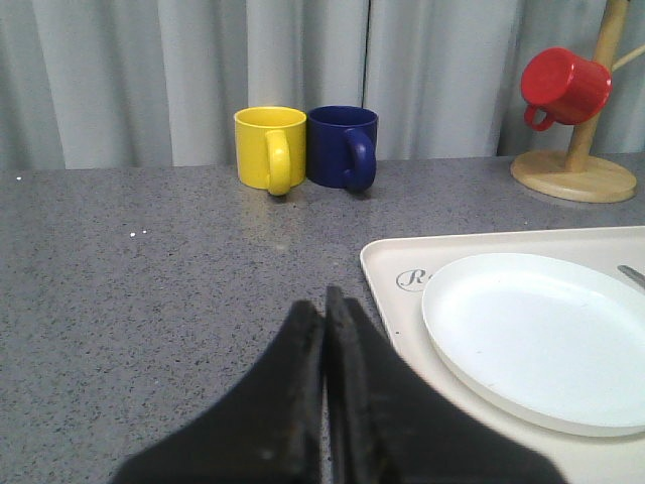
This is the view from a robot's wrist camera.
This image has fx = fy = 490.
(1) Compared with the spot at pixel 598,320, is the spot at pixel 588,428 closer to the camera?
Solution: Yep
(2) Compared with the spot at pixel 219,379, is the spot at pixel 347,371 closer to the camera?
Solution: Yep
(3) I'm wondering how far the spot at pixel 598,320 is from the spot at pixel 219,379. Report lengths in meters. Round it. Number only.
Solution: 0.29
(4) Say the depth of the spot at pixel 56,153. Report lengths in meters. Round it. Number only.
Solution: 0.67
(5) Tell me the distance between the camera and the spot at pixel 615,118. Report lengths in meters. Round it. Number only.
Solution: 0.73
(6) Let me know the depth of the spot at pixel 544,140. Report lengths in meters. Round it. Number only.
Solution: 0.73
